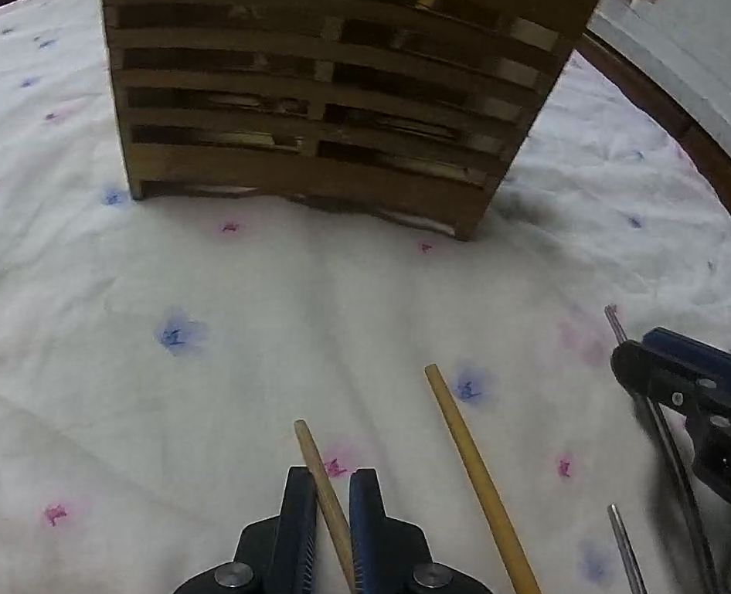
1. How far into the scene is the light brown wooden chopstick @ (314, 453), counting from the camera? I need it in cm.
11.2 centimeters.
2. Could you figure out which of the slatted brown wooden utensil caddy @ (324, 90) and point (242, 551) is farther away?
The slatted brown wooden utensil caddy @ (324, 90).
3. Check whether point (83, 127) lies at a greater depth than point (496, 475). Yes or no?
Yes.
